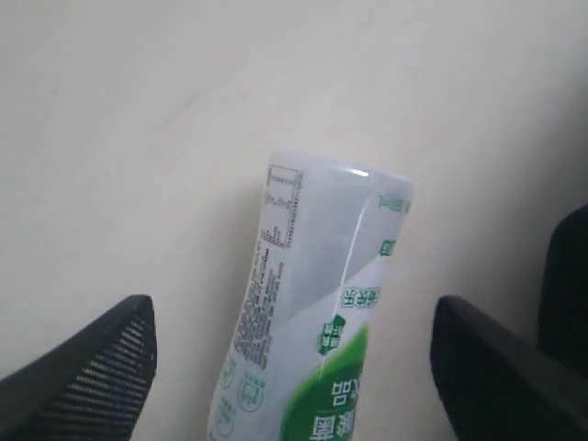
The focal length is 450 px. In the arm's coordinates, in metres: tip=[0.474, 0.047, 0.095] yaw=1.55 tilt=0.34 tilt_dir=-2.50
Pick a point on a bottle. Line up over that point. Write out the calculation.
Bottle: pixel (312, 277)
Going straight down, the gripper lands at: (323, 279)
Offset right in the image: about -0.005 m
Offset up in the image: about 0.000 m
Image right, in the arm's axes = (cos(yaw), sin(yaw)) = (cos(1.55), sin(1.55)) = (0.021, 1.000)
Image up, in the arm's axes = (-sin(yaw), cos(yaw)) = (-1.000, 0.021)
Move = offset right * image right + offset up * image up = -0.005 * (0.021, 1.000) + 0.000 * (-1.000, 0.021) = (0.000, -0.005) m
New position = tip + move = (0.474, 0.047) + (0.000, -0.005) = (0.474, 0.042) m
Length of the move = sqrt(0.000^2 + (-0.005)^2) = 0.005 m
Already lined up (within 0.02 m)? 0.005 < 0.02, so yes
